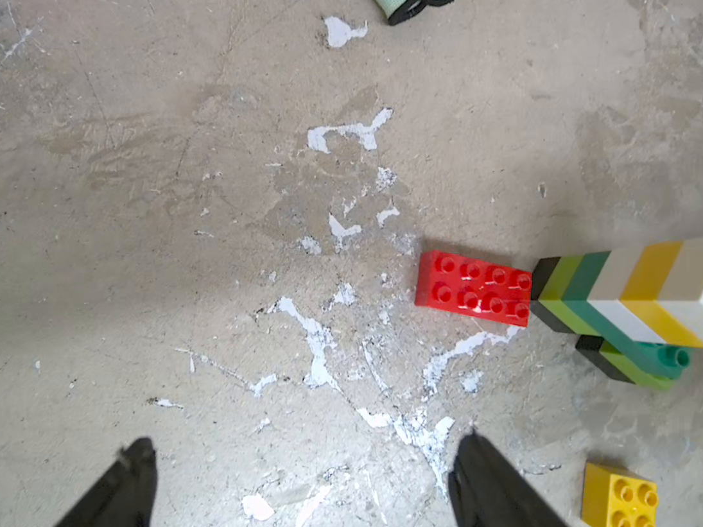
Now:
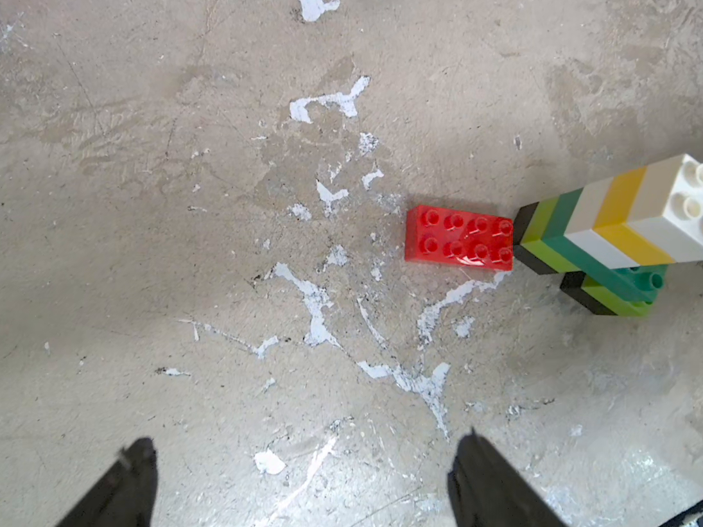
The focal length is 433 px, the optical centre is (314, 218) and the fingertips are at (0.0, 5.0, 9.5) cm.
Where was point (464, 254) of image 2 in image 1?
[478, 306]
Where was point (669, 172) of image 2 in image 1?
out of view
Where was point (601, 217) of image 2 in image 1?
[630, 289]
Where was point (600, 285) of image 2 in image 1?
[620, 353]
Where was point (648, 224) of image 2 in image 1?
[683, 307]
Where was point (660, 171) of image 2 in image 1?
[699, 249]
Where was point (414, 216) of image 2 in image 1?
[428, 261]
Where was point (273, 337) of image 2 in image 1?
[271, 375]
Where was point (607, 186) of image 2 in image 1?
[637, 254]
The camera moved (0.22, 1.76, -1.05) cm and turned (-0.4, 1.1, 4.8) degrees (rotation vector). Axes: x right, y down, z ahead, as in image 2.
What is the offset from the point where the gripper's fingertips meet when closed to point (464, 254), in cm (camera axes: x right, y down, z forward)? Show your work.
Same point in image 1: (478, 306)
Lens distortion: small, but non-square pixels can throw off triangulation
Estimated depth ≈ 26.6 cm
Right of the camera = (x - centre x) * depth / focal length = (464 - 314) * 26.6 / 433 = 9.2 cm
Down from the camera = (y - centre y) * depth / focal length = (254 - 218) * 26.6 / 433 = 2.2 cm
Offset = (right, down, depth) - fingertips = (9.2, 2.2, 26.6) - (0.0, 5.0, 9.5) = (9.2, -2.8, 17.1) cm
Between the fingers? no
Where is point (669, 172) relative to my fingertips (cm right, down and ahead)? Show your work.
Same point in image 1: out of view, so can't triangulate
Estimated depth ≈ 19.2 cm
Right of the camera ≈ 15.8 cm
Down from the camera ≈ -1.9 cm
Offset = (right, down, depth) - fingertips = (15.8, -1.9, 19.2) - (0.0, 5.0, 9.5) = (15.8, -6.9, 9.7) cm
Between the fingers? no
